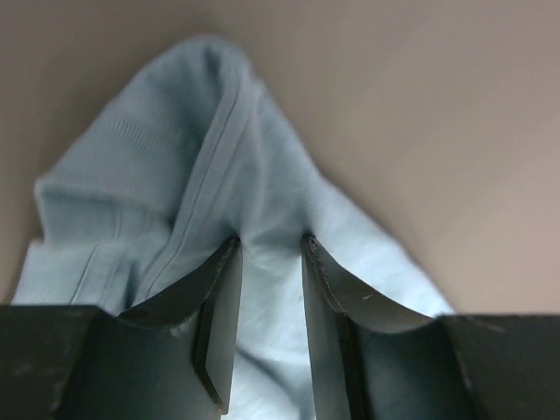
The forward distance from the fingertips along the approach axis to the blue cloth at (180, 151) is 1.0 centimeters.
The lateral correction needed for the blue cloth at (180, 151) is to the left.
